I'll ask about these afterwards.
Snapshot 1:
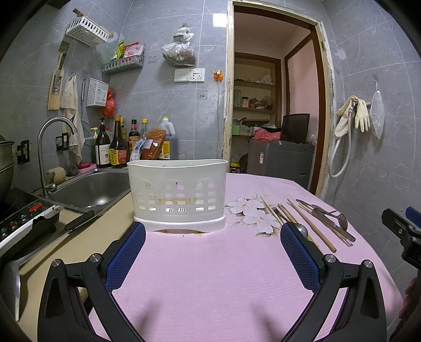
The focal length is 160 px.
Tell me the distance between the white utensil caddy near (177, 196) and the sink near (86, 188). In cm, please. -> 59.5 cm.
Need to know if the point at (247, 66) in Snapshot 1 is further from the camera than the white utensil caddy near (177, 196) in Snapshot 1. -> Yes.
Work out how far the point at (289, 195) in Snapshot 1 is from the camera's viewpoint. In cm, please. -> 47.5 cm.
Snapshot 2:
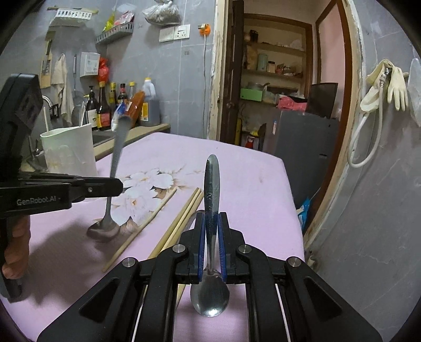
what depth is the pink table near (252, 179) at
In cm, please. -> 32.4 cm.
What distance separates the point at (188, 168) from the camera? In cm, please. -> 35.2 cm.
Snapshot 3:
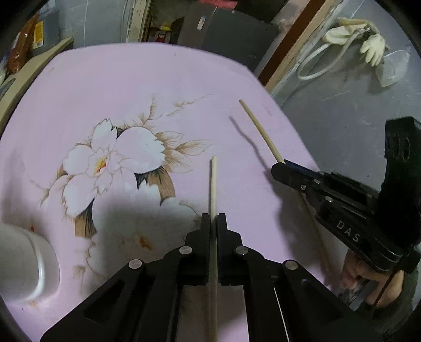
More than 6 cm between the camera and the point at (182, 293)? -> Yes.
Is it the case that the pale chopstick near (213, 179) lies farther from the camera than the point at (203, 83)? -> No.
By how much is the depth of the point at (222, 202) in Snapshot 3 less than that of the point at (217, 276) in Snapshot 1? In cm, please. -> 4.9 cm.
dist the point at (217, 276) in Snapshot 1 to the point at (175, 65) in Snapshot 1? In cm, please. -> 97.1 cm.
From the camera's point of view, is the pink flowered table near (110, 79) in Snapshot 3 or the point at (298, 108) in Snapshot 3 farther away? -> The point at (298, 108) in Snapshot 3.
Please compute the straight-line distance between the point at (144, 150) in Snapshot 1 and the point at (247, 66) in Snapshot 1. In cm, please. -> 202.3 cm.
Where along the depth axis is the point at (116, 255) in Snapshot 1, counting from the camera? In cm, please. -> 6.7 cm.
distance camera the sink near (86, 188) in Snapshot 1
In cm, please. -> 57.5 cm.
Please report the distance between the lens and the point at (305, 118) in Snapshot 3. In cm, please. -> 71.1 cm.
